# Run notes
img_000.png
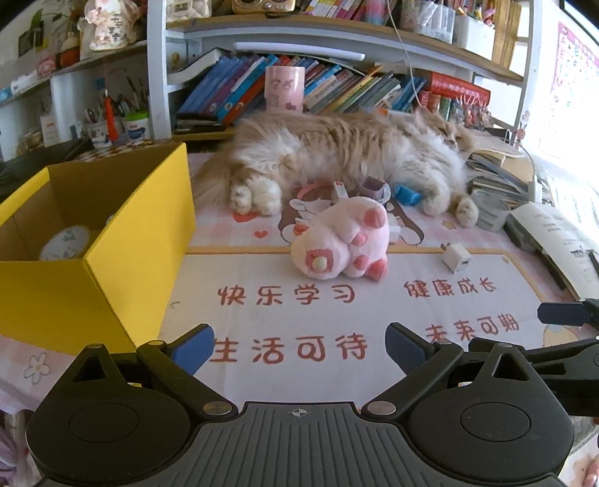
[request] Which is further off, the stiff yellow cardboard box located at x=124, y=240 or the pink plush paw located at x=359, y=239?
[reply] the pink plush paw
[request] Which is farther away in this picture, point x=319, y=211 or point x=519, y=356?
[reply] point x=319, y=211
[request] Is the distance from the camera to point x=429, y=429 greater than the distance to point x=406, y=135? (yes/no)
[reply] no
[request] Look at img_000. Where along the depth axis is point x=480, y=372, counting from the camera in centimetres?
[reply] 6.6 centimetres
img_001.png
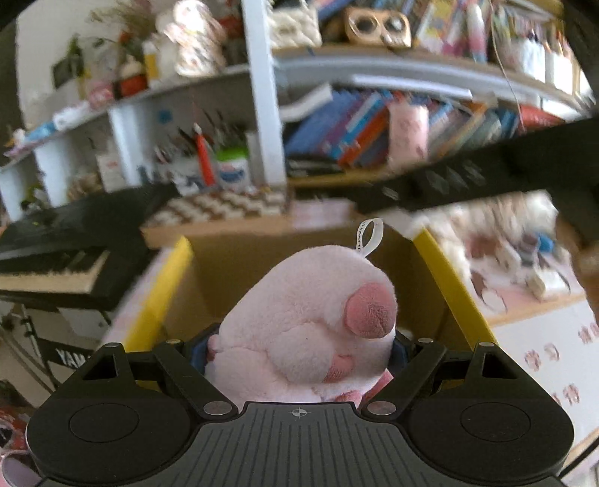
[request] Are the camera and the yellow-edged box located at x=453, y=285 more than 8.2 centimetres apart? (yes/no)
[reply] yes
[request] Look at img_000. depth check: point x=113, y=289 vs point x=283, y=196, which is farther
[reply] point x=283, y=196
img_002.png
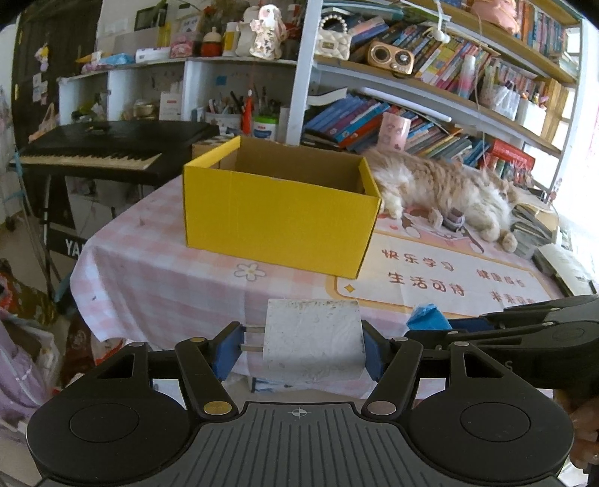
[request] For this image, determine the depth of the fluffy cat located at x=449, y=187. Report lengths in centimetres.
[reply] 59.9 centimetres
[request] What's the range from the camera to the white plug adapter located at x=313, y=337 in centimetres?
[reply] 12.5 centimetres
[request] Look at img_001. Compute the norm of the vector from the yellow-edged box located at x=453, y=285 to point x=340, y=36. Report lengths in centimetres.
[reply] 52.9 centimetres
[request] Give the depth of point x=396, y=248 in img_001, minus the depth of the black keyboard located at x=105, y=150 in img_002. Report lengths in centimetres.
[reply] -38.6 centimetres
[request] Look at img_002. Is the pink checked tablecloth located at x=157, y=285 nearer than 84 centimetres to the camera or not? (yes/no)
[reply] yes
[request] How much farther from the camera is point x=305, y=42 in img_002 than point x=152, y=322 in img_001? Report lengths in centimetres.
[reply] 41.5 centimetres
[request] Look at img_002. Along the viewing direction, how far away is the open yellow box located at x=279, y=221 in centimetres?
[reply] 32.4 centimetres
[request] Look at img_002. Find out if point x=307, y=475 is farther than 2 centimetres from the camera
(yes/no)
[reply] yes
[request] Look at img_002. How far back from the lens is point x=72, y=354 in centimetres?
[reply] 74.1 centimetres
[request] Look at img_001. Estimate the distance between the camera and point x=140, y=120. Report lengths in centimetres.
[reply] 63.6 centimetres
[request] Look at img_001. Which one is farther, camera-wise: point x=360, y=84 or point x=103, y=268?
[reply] point x=360, y=84
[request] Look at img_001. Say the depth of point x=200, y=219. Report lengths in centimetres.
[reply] 45.5 centimetres
